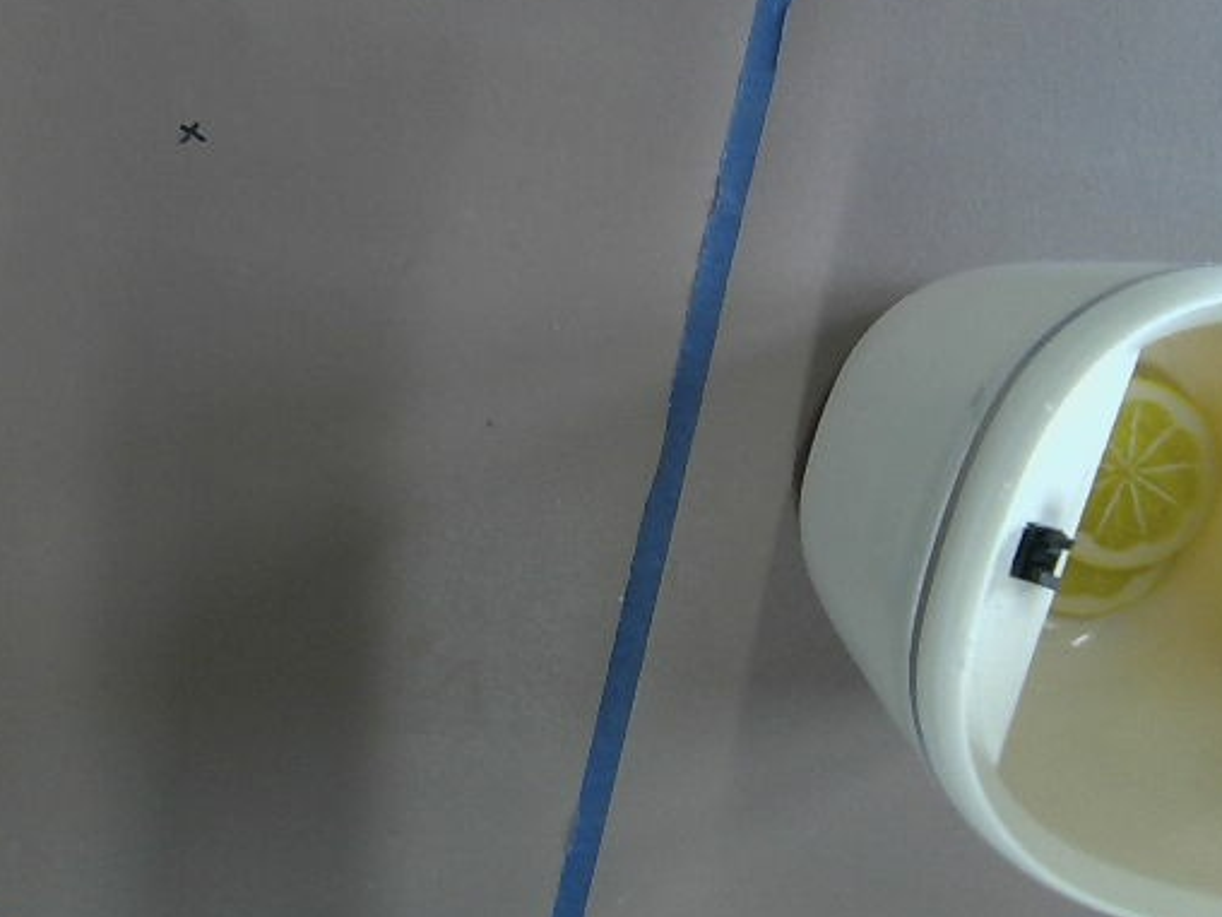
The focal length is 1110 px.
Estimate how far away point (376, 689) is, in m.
0.36
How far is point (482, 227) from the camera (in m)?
0.34
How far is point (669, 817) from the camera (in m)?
0.36
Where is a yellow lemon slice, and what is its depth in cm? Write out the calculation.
Location: (1131, 492)
Edges: (1124, 568), (1185, 401)
Apparent size = √((1185 - 1124)² + (568 - 401)²) = 178 px
Physical size ≈ 5.4 cm
Distance = focal length × physical size / apparent size = 1110 × 5.4 / 178 = 33.7 cm
